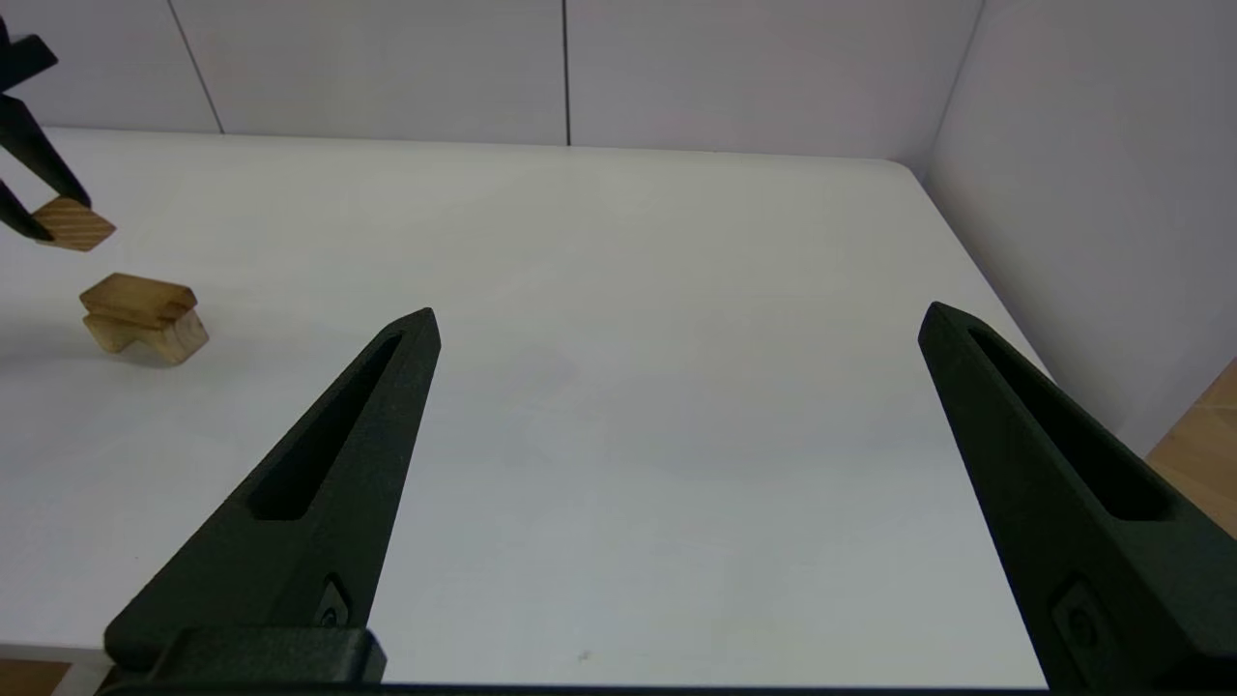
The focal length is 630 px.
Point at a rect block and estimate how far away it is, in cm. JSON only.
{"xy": [136, 293], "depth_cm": 35.4}
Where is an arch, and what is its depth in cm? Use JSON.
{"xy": [144, 333], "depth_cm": 35.6}
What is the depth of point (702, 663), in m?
0.24
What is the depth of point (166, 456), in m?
0.32
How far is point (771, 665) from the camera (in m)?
0.24
